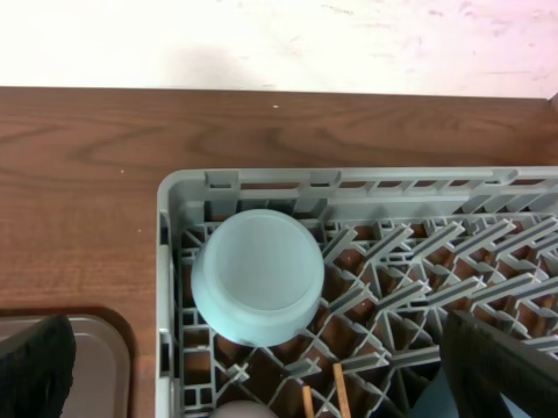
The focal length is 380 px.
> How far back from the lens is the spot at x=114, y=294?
About 35.8 centimeters.
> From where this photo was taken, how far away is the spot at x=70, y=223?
About 38.2 centimeters.
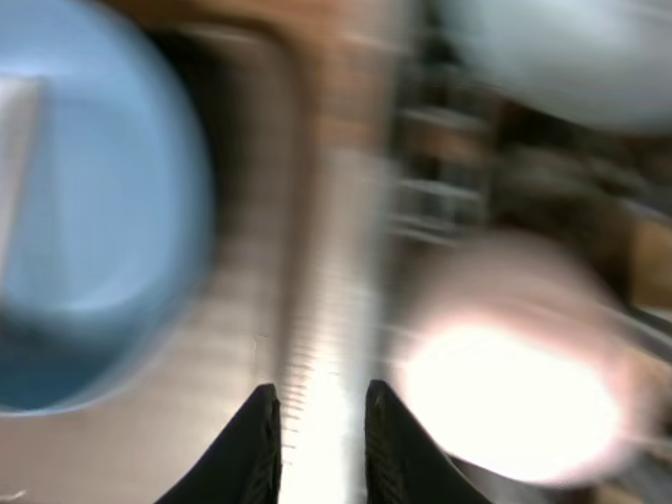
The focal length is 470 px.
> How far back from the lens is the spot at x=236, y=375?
About 25.0 centimeters.
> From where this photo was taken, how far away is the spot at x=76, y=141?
About 24.9 centimeters.
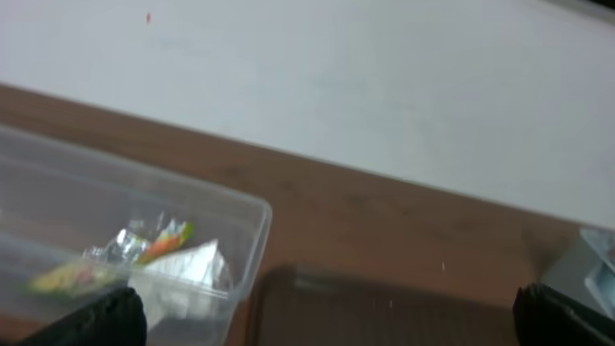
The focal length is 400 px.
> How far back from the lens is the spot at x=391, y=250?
About 56.4 centimeters.
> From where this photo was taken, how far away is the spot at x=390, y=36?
About 61.0 centimeters.
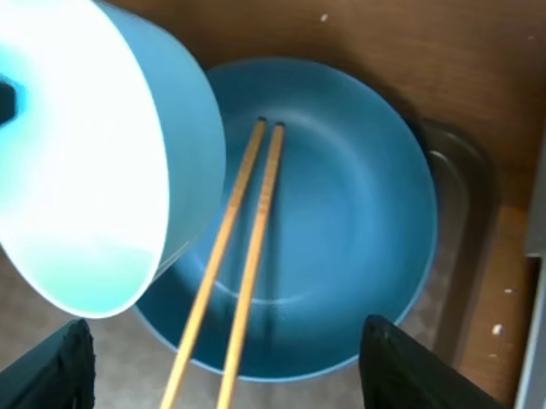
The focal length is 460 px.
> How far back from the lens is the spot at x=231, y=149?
About 33.9 centimeters.
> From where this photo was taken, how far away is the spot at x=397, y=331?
About 8.8 centimeters.
